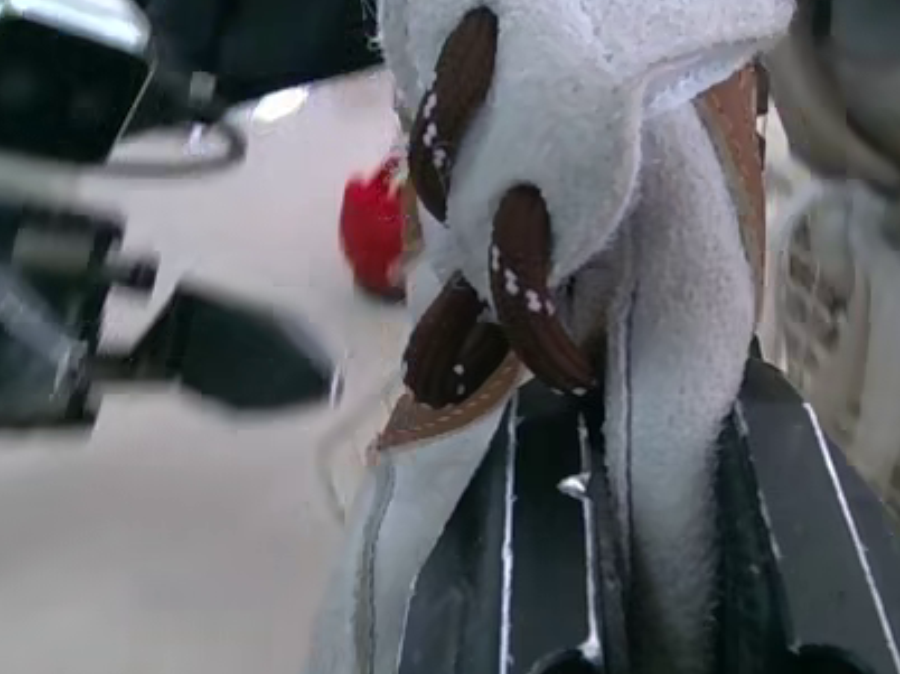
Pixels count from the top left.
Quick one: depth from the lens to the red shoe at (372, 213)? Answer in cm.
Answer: 45.4
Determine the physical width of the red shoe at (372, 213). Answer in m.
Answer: 0.033
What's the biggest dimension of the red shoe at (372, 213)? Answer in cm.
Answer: 6.7
